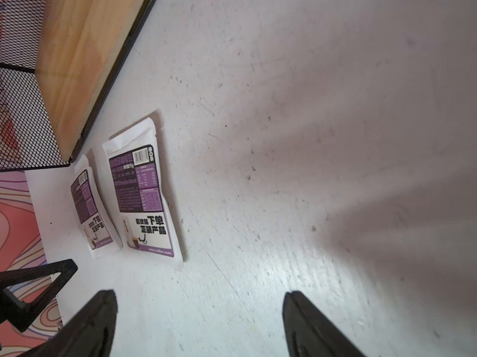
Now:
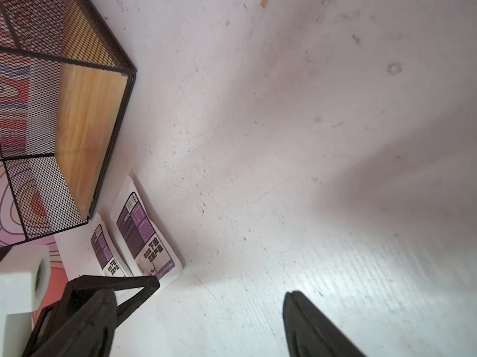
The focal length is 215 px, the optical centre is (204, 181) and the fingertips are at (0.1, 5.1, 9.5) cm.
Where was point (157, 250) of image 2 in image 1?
[157, 229]
